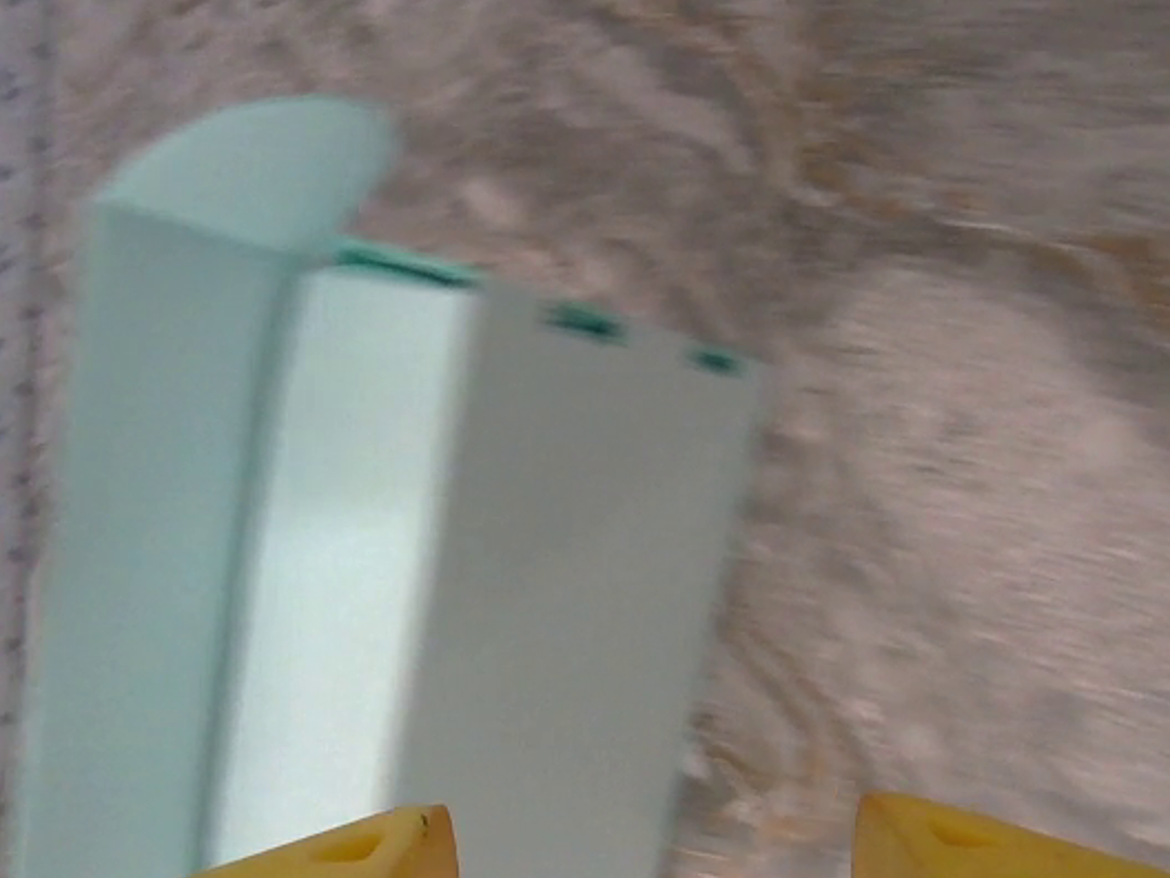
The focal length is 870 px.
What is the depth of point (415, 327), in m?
0.14
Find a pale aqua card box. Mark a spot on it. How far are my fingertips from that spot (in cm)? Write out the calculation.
Where the fingertips would meet: pixel (655, 843), depth ≈ 9.3 cm
Pale aqua card box: pixel (399, 508), depth ≈ 13.8 cm
Ahead = object depth - fingertip depth = 13.8 - 9.3 = 4.5 cm
Right of the fingertips ≈ -4.0 cm
Down from the fingertips ≈ -3.6 cm
Straight-line distance = √(ahead² + right² + down²) = √(4.5² + (-4.0)² + (-3.6)²) = 7.0 cm
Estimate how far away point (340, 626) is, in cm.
14.5
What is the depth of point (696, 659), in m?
0.22
